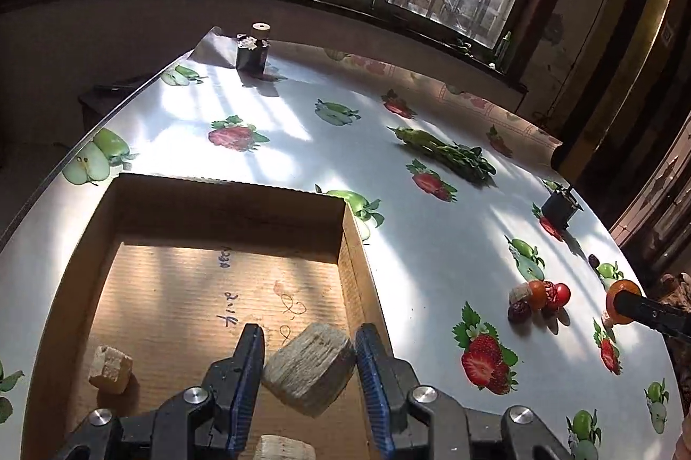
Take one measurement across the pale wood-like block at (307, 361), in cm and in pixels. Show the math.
True span ≈ 2.7 cm
Edges: (288, 342), (340, 394)
Span in pixels = √((340 - 288)² + (394 - 342)²) = 74 px
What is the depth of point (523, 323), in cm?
29.3
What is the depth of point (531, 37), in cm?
97.5
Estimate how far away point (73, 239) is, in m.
0.220
